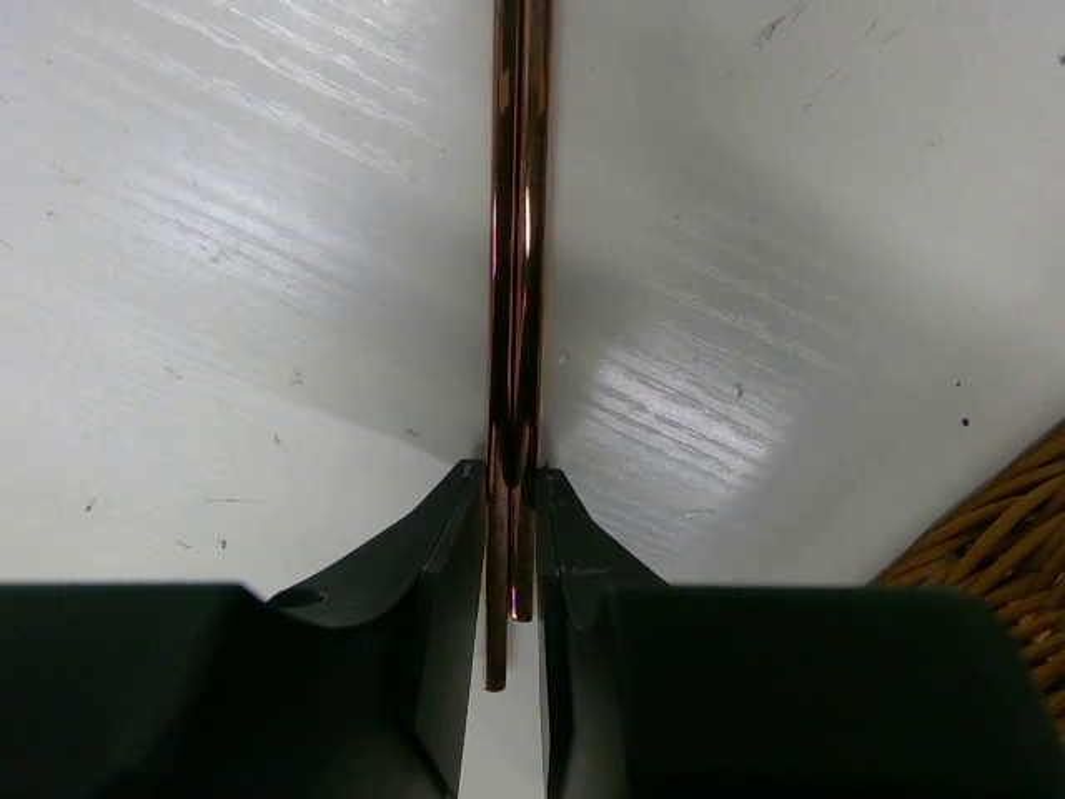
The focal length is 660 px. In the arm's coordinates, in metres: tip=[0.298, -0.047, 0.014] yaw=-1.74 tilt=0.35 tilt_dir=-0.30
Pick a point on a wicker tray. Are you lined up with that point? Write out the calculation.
Wicker tray: pixel (995, 550)
Where the gripper would land: (505, 472)
Gap right in the picture ≈ 0.115 m
Gap up in the picture ≈ -0.016 m
Picture right, in the arm's axes = (cos(yaw), sin(yaw)) = (cos(-1.74), sin(-1.74)) = (-0.168, -0.986)
Picture up, in the arm's axes = (-sin(yaw), cos(yaw)) = (0.986, -0.168)
Move = gap right × picture right + gap up × picture up = 0.115 × (-0.168, -0.986) + (-0.016) × (0.986, -0.168) = (-0.035, -0.111) m
New position = tip + move = (0.298, -0.047) + (-0.035, -0.111) = (0.263, -0.158) m
Length of the move = √((-0.035)² + (-0.111)²) = 0.116 m
Lined up (within 0.02 m)? 0.116 ≥ 0.02, so no
